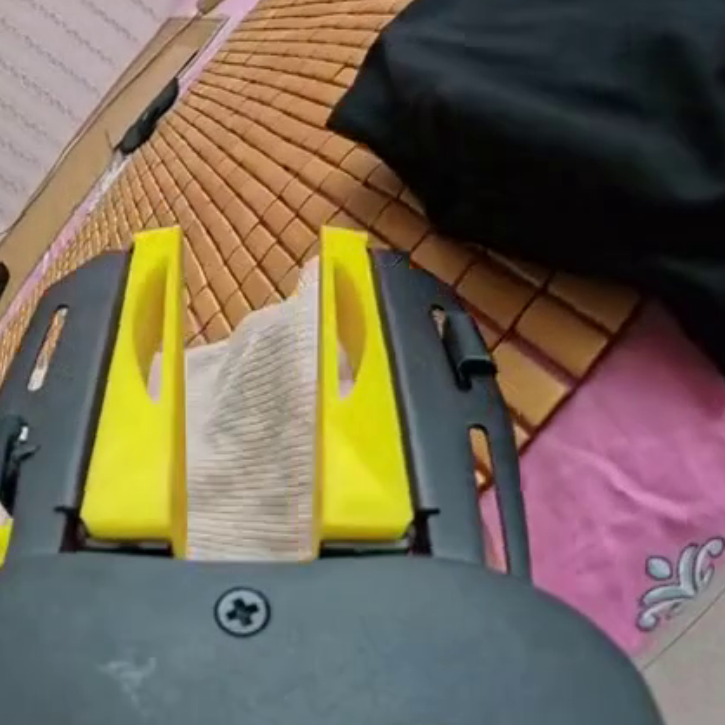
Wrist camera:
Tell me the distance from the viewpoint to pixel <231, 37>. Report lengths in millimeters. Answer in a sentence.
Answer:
The range from the camera to pixel <231, 37> is 703 millimeters.
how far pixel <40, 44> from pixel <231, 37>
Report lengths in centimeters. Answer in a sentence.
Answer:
A string stretched from pixel <40, 44> to pixel <231, 37> would measure 116.0 centimeters.
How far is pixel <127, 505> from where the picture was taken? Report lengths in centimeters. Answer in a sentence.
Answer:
Pixel <127, 505> sits 6.3 centimeters from the camera.
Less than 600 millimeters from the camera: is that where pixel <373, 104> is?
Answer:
Yes.
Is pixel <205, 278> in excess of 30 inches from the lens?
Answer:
No.
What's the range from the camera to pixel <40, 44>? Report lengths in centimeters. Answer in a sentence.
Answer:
Pixel <40, 44> appears at a camera distance of 119.7 centimeters.
